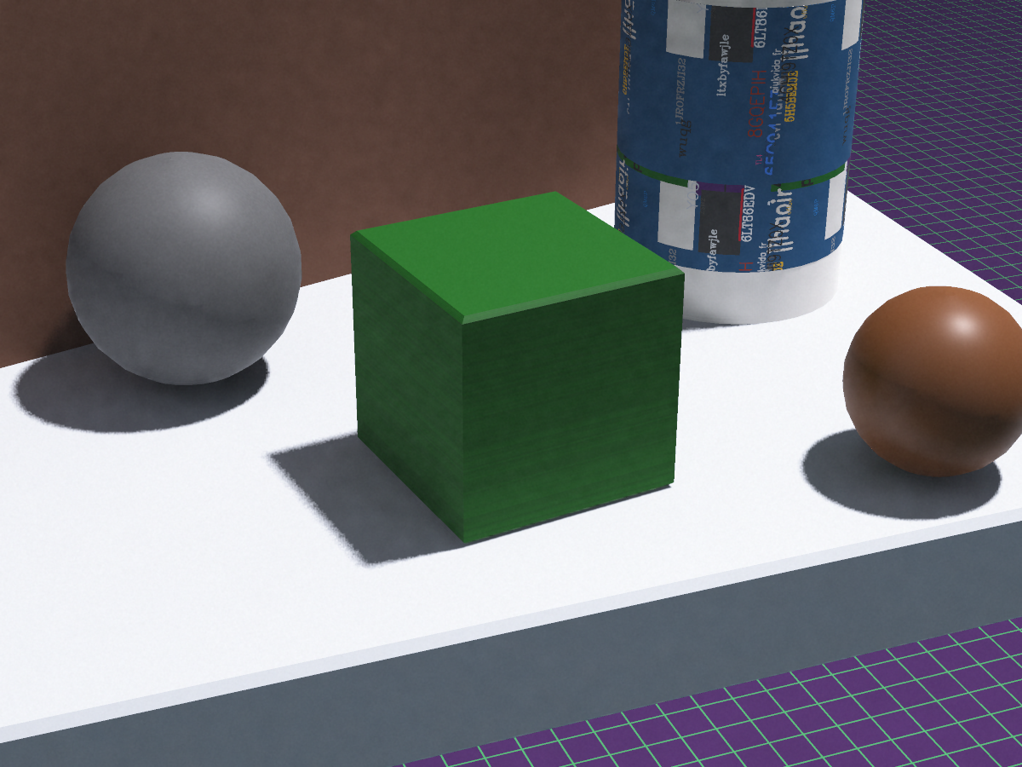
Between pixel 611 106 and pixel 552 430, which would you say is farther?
pixel 611 106

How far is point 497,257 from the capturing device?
392 mm

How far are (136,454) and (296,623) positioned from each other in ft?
0.266

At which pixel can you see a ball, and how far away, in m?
(183, 268), 0.421 m

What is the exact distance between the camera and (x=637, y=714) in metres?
1.758

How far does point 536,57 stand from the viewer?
0.528 metres

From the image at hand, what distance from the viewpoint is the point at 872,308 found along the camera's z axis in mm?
498

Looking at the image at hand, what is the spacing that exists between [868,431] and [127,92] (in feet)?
0.654

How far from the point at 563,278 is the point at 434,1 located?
0.481ft

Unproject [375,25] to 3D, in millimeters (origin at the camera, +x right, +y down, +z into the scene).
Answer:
(-36, -96, 491)

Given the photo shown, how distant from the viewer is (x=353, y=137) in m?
0.501

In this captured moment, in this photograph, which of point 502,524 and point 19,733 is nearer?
point 19,733

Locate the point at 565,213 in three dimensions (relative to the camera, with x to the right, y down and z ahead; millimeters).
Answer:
(12, -38, 415)

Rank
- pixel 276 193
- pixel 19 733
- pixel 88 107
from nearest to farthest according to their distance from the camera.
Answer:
pixel 19 733 → pixel 88 107 → pixel 276 193

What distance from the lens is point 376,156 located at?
1.666ft

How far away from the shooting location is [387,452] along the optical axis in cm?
41.5

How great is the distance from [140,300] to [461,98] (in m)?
0.134

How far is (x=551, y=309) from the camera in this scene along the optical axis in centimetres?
37.5
